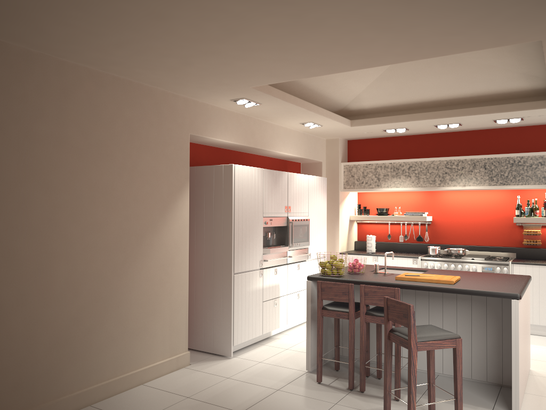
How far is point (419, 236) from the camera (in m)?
8.240
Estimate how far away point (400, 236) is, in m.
8.456
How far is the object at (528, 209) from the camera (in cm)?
714.4
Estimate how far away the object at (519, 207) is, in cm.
723.4
